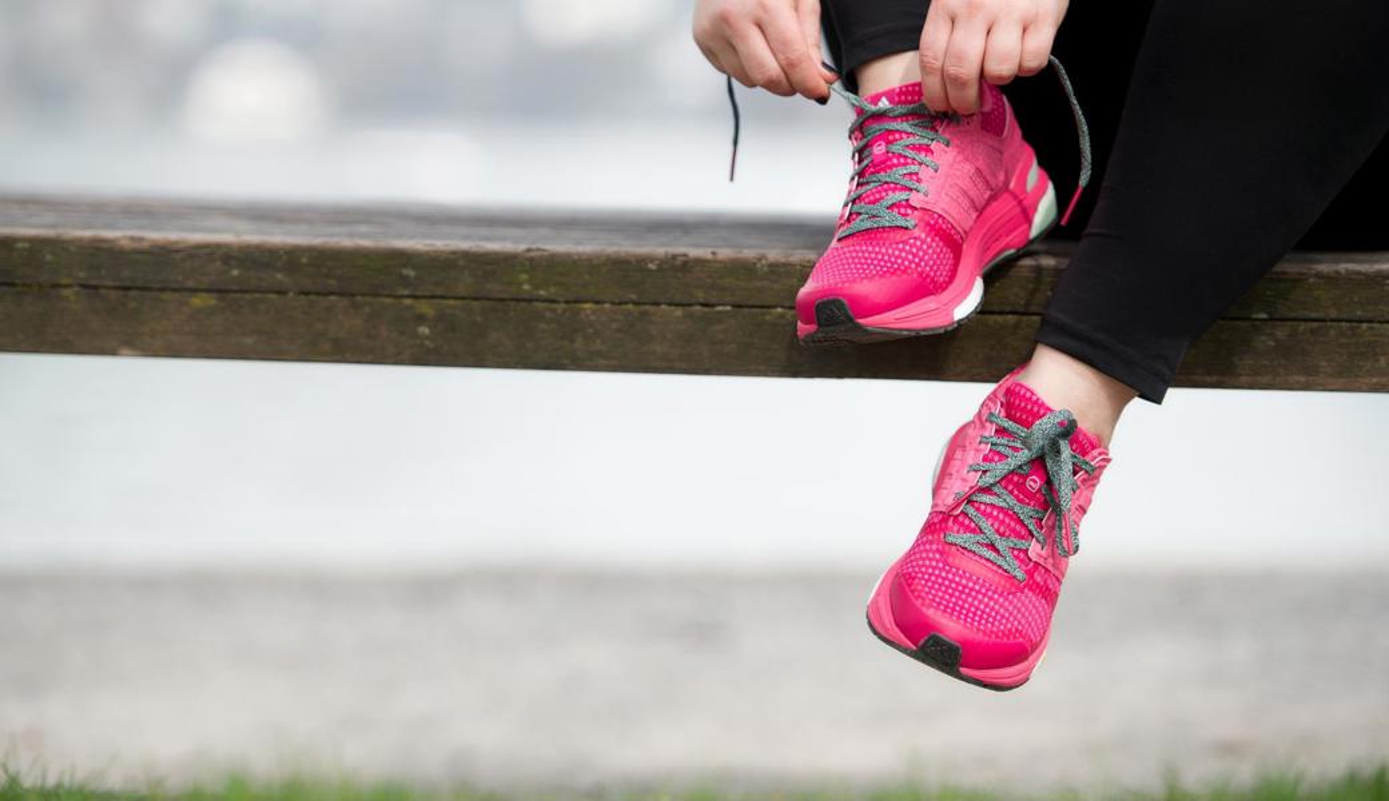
- Compute the depth of the black rubber outsole at (859, 334) in camera coordinates. Measure in centimetres.
- Around 145 centimetres
- What depth would a depth sensor at the camera report for the pink running shoe at (994, 544)? Measure in centimetres.
- Around 147 centimetres
- Looking at this photo, what's the depth of pixel (773, 28)? Measure in centimetres.
- Around 149 centimetres
- From this vantage point, how far off is pixel (1218, 138)? Measure in centimetres.
- Around 141 centimetres
- Where along the depth axis is pixel (771, 334), counting from the camera? Measure in centimetres.
- Around 155 centimetres
- What's the camera depth reading for pixel (1344, 302)? Measure in centimetres.
- Around 153 centimetres
